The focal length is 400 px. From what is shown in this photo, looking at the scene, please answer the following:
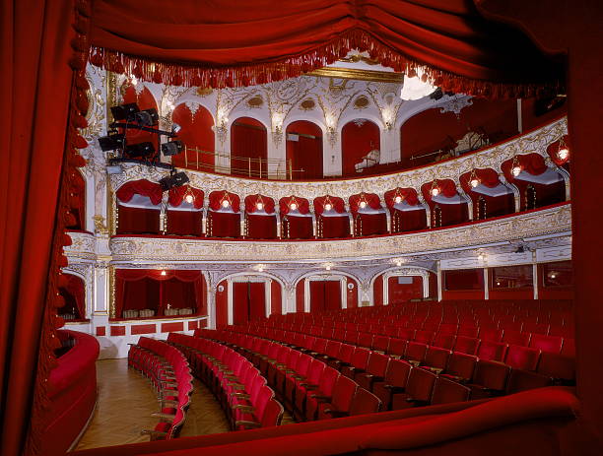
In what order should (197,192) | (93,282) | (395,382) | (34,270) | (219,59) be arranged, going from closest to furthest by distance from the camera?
(34,270) → (219,59) → (395,382) → (93,282) → (197,192)

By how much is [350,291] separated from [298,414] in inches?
406

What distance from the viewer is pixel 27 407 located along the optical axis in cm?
107

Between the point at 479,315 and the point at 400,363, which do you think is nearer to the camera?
the point at 400,363

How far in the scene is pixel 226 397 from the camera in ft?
12.8

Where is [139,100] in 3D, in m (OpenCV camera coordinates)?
(-4.25, -3.33, 10.60)

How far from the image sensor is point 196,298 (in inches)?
444

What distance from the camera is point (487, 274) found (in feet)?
35.9

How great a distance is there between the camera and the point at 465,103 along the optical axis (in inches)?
499

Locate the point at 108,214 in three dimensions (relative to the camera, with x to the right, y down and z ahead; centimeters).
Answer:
(-450, -32, 945)

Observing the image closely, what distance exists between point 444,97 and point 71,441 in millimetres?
13113

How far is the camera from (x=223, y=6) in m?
1.41

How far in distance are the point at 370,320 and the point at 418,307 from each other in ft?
7.61

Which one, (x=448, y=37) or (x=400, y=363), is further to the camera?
(x=400, y=363)

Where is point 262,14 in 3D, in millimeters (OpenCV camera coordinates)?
(-138, -760, 1438)

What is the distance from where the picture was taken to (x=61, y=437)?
287 cm

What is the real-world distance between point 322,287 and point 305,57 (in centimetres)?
1234

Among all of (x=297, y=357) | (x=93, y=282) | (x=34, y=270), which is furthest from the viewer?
(x=93, y=282)

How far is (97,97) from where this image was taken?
8.88 metres

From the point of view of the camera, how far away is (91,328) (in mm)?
8719

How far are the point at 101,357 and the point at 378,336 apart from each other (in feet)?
21.7

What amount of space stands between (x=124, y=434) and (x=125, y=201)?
7.22 metres

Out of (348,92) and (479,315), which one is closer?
(479,315)
